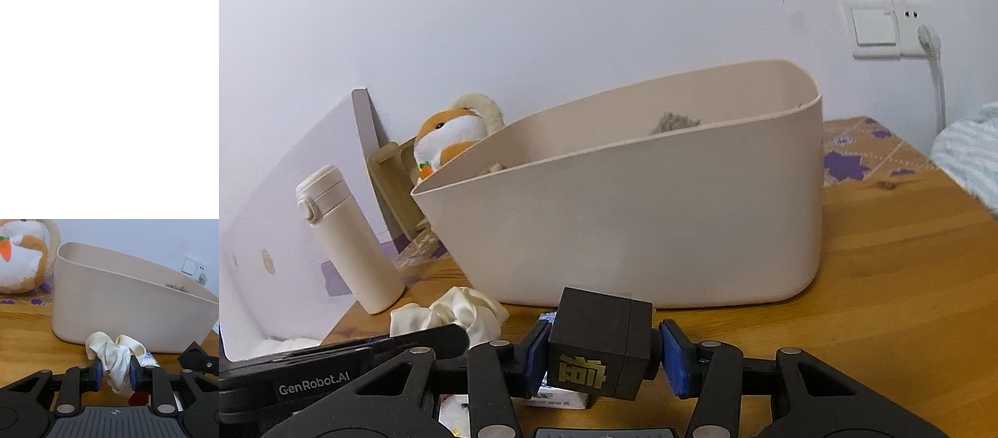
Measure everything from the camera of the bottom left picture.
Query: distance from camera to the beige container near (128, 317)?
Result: About 217 millimeters.
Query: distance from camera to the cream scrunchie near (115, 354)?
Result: About 126 millimeters.
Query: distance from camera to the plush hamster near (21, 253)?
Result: About 253 millimeters.
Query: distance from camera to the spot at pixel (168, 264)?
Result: About 573 millimeters.
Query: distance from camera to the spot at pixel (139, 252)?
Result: About 512 millimeters.
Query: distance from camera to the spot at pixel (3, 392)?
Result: About 66 millimeters.
